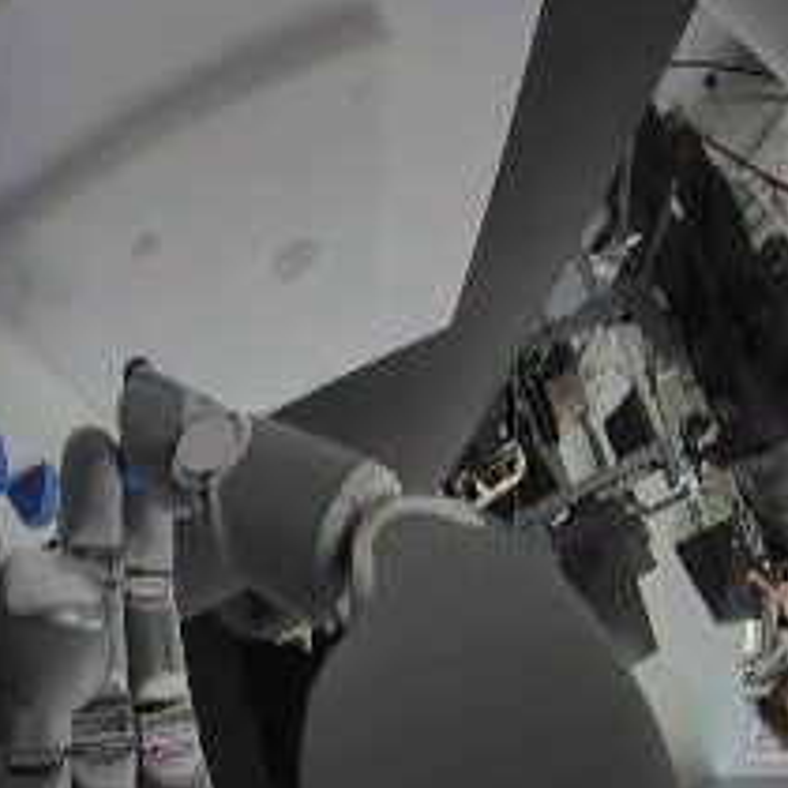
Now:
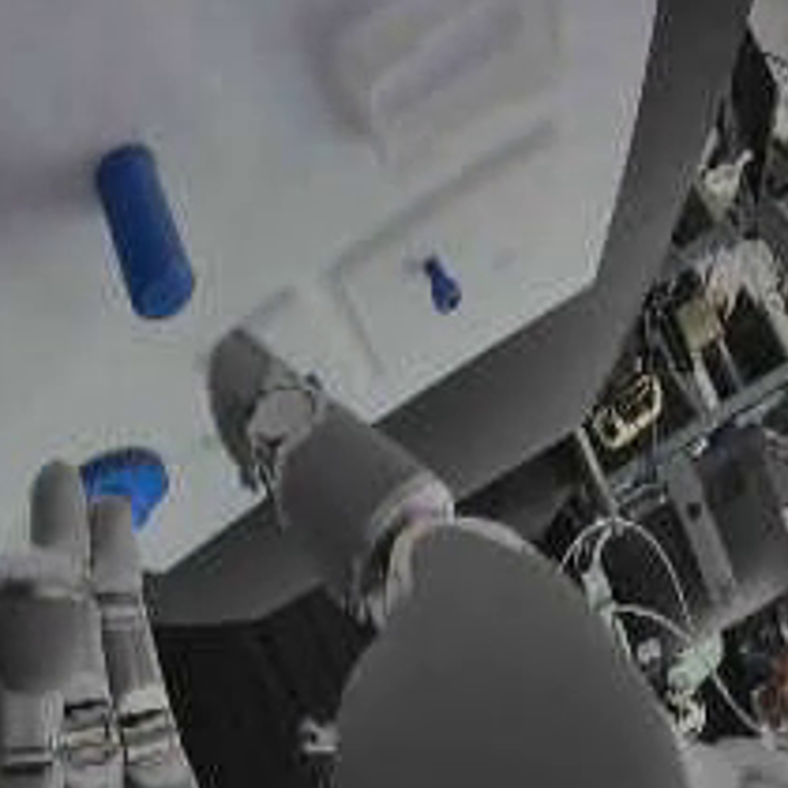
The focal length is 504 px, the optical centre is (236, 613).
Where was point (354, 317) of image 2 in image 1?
[30, 339]
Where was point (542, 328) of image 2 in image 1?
[377, 378]
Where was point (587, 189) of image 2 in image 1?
[443, 166]
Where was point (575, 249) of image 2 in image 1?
[424, 268]
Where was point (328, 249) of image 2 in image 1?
out of view
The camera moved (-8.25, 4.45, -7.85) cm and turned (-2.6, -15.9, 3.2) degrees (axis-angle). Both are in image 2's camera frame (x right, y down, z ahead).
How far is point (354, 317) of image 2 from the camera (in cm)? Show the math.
Same point in image 1: (30, 339)
Lens distortion: too large to triangulate
Depth ≈ 22.2 cm
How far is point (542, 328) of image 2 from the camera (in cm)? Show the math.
Same point in image 1: (377, 378)
Lens distortion: too large to triangulate
Depth ≈ 30.8 cm
